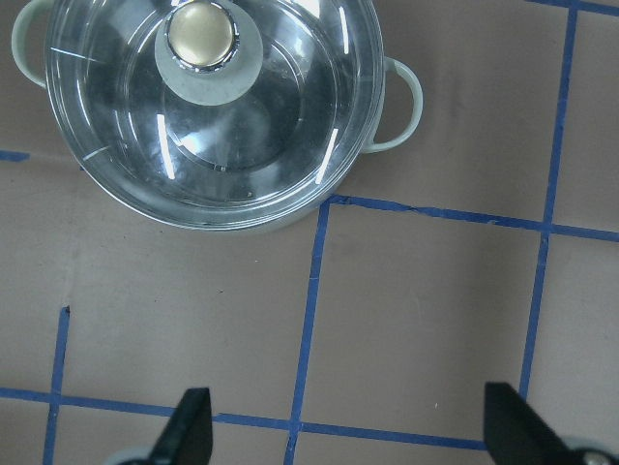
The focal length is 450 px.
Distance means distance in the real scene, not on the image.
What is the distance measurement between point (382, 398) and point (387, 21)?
389mm

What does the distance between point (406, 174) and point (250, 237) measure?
0.568 feet

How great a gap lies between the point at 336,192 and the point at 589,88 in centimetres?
29.0

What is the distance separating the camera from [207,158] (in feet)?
1.342

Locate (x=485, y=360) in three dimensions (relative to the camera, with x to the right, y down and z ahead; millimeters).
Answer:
(182, 134, 472)

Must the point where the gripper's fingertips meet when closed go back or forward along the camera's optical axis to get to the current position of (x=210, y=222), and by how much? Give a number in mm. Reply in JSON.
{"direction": "forward", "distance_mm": 167}

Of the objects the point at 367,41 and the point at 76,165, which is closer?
the point at 367,41

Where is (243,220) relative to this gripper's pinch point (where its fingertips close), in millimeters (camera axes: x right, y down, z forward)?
(-62, -67, 169)

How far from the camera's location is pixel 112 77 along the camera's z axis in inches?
13.99

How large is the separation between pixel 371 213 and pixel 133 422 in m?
0.323

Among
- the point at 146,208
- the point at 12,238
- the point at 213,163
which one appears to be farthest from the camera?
the point at 12,238

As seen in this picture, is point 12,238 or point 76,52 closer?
point 76,52

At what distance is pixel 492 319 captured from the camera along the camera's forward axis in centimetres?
47.2

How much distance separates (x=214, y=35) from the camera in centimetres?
26.2

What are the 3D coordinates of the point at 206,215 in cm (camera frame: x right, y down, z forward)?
(-7.7, -1.2, 33.0)

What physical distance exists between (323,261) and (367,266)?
45 millimetres

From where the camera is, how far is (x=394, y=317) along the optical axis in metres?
0.467

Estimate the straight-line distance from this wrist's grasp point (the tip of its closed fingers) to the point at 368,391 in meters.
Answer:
0.328

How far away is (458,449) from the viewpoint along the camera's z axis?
0.471 m

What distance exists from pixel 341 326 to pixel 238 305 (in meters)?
0.108

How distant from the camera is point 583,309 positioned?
0.476 meters

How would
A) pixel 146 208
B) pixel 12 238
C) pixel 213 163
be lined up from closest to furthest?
pixel 146 208 < pixel 213 163 < pixel 12 238

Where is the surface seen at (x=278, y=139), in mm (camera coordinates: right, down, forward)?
(-31, -86, 418)

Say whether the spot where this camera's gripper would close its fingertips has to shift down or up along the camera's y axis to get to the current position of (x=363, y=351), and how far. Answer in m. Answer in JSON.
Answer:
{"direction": "down", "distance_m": 0.065}

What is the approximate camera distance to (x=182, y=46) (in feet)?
0.857

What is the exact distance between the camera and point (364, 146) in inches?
13.22
